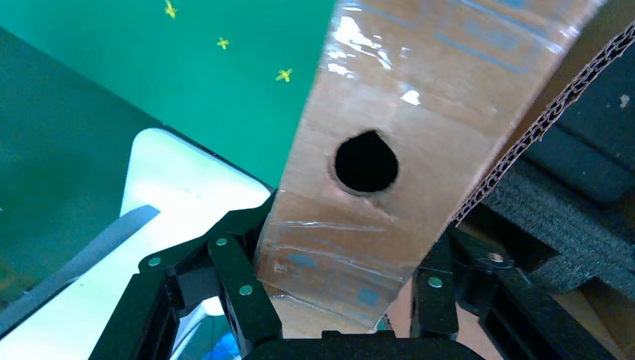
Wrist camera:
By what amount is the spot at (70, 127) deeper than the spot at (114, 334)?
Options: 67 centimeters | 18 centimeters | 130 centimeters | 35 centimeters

35 centimeters

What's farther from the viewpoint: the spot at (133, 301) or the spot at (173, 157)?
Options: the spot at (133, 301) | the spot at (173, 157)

the spot at (173, 157)

